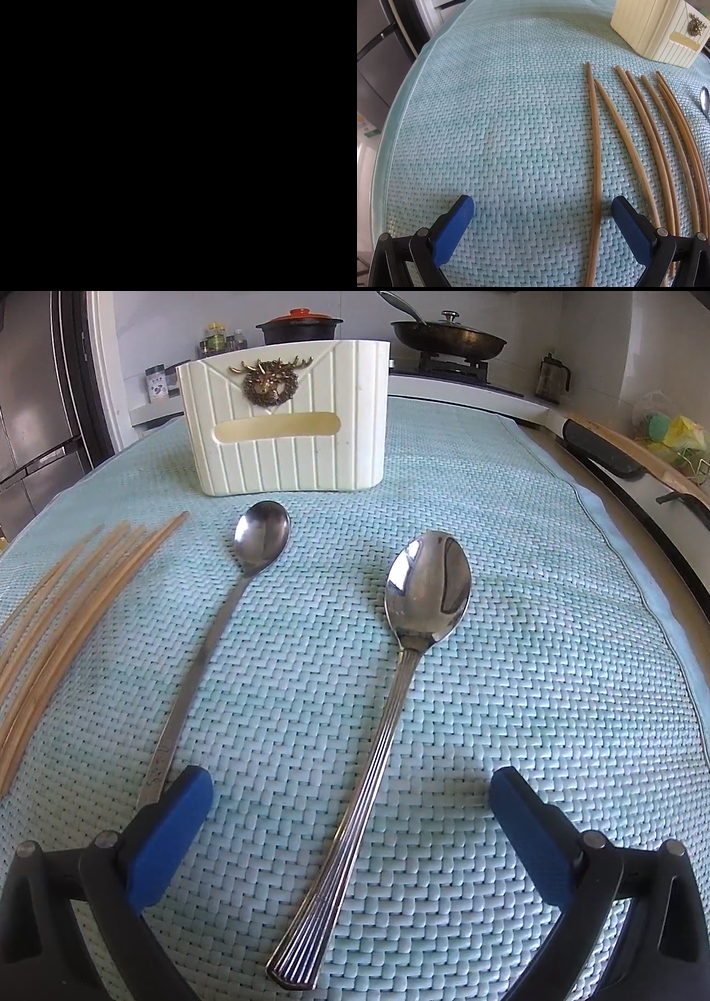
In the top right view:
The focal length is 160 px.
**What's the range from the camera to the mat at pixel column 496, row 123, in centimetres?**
13.9

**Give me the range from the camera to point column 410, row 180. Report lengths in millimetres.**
119

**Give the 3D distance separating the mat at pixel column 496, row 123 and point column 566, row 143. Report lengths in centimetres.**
6.2

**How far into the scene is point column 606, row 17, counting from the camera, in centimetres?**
25.4

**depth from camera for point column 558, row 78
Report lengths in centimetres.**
16.0

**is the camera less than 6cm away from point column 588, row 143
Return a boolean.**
false

